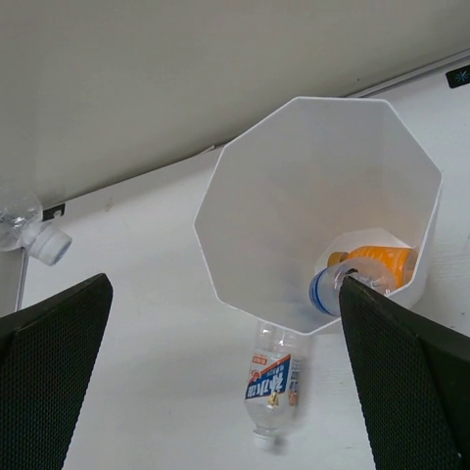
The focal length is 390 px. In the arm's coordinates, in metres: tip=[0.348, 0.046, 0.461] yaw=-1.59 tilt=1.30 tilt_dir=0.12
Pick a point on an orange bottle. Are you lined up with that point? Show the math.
Orange bottle: at (399, 259)
Going straight down, the gripper lands at: (391, 362)
Offset right in the image ≈ 0.037 m
Offset up in the image ≈ 0.117 m
Image right, in the arm's axes = (cos(yaw), sin(yaw)) = (cos(-1.59), sin(-1.59)) = (-0.019, -1.000)
Image up, in the arm's axes = (-sin(yaw), cos(yaw)) = (1.000, -0.019)
Move = offset right · image right + offset up · image up = 0.037 · (-0.019, -1.000) + 0.117 · (1.000, -0.019) = (0.116, -0.039) m
Goal = tip + move = (0.348, 0.046) + (0.116, -0.039) = (0.464, 0.007) m
Length of the move = √(0.116² + (-0.039)²) = 0.122 m
Lined up (within 0.02 m)? 0.122 ≥ 0.02, so no
